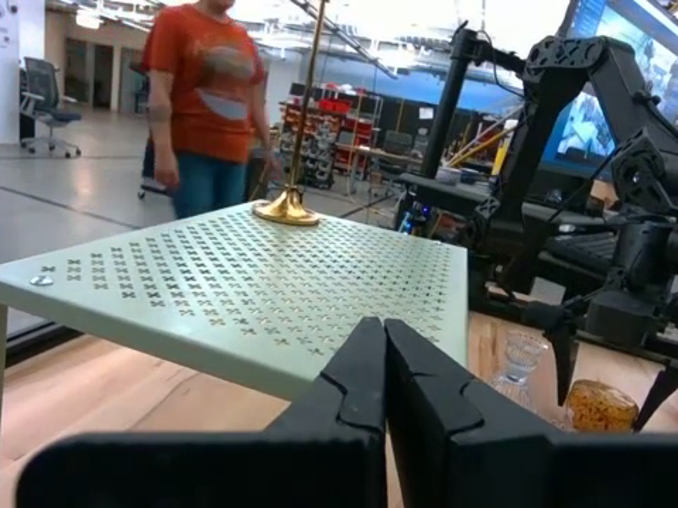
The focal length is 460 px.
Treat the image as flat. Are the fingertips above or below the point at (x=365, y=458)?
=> In the image, the fingertips are above the point at (x=365, y=458).
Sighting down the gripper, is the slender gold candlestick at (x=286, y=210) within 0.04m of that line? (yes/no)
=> no
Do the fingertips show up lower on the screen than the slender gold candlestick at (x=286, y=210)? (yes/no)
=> Yes.
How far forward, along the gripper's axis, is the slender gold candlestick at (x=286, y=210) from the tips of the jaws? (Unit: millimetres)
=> Looking down the gripper's axis, the fingertips are behind the slender gold candlestick at (x=286, y=210) by 320mm.
